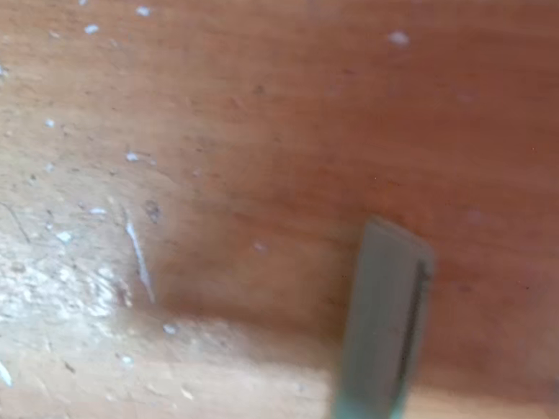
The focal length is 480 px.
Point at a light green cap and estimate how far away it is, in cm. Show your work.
Location: (383, 343)
Opposite edges: (342, 344), (416, 358)
Apparent size = √((416 − 342)² + (358 − 344)²) = 75 px
Actual size ≈ 1.8 cm
Distance = focal length × actual size / apparent size = 480 × 1.8 / 75 = 11.5 cm
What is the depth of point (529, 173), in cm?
10.6
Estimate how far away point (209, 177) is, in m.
0.115
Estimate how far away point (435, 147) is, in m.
0.107
